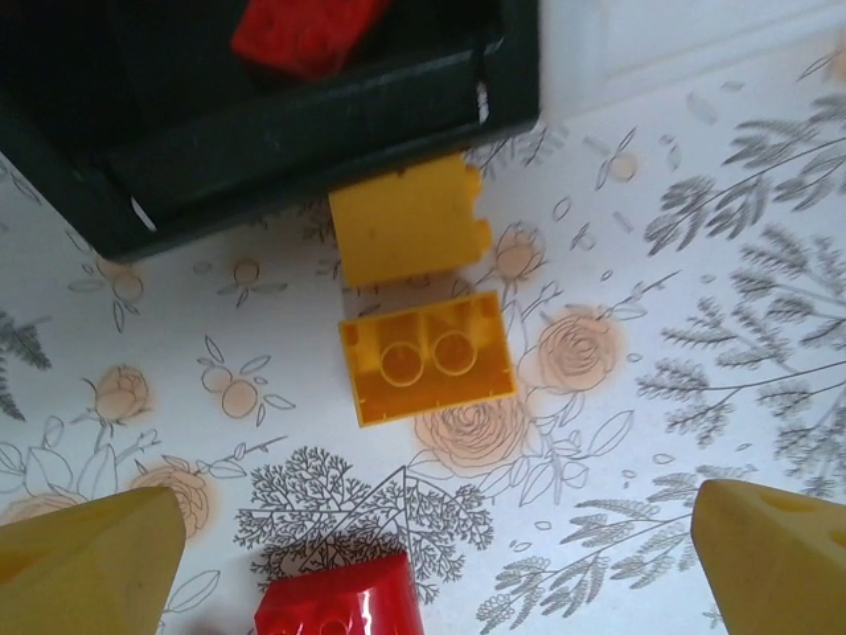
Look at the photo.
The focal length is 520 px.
[request] Determine the length of the studded orange brick. Give it in inches. Digits only.
[reply] 2
[request] For the studded orange brick and the black tray, which is farther from the camera?
[reply] studded orange brick
[request] The black tray @ (306, 139) and the studded orange brick @ (426, 355): distance (inches)? Digits only.
[reply] 3
[request] Would the studded orange brick make it through a 2 inches-wide passage? (yes/no)
[reply] Yes.
